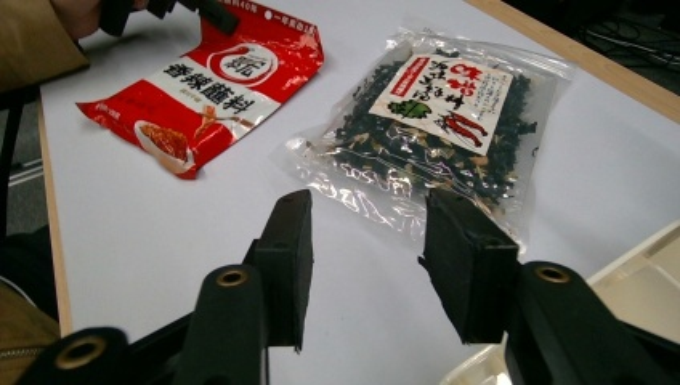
<question>Not the pixel distance, the real one: how far is the surface at x=170, y=249 from the surface at x=114, y=58 in cm?</question>
<answer>Approximately 28.1 cm.</answer>
<question>Say the depth of the surface at x=485, y=254. Report lengths in cm.</question>
<answer>Approximately 7.0 cm.</answer>
<question>Tell me how much more distant the surface at x=114, y=58 is than the surface at x=170, y=92. Report lengths in cm.</question>
<answer>Approximately 6.2 cm.</answer>
<question>Distance of the surface at x=108, y=207 from the lens in cm?</question>
<answer>Approximately 28.0 cm.</answer>
